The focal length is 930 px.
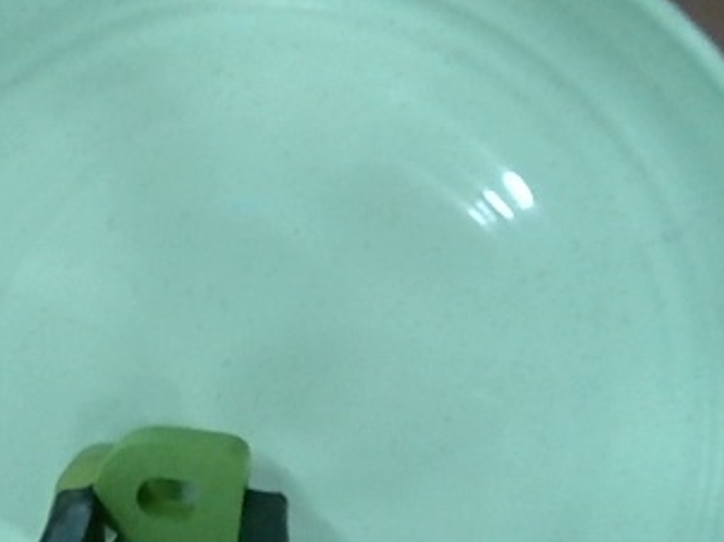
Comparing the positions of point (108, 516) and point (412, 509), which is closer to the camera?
point (108, 516)

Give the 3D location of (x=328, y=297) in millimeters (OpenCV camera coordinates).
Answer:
(-7, 5, 173)

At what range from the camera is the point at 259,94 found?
0.546 feet

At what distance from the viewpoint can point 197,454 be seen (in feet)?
0.520

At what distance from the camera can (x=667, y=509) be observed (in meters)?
0.182

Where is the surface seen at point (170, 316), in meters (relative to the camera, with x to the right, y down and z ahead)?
(-0.036, 0.008, 0.171)

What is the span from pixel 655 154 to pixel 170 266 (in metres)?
0.088

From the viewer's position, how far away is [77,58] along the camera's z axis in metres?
0.161

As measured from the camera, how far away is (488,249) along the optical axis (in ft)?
0.574

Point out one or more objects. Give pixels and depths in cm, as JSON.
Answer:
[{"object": "green letter", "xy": [168, 524], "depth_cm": 15.8}]

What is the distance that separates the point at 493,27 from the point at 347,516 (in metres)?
0.094

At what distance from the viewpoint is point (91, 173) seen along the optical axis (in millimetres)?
165

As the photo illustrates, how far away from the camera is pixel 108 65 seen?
0.532ft

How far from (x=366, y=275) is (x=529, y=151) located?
0.121 feet

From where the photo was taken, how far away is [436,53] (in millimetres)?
167

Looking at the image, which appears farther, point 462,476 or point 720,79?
point 462,476

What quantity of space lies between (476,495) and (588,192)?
60mm
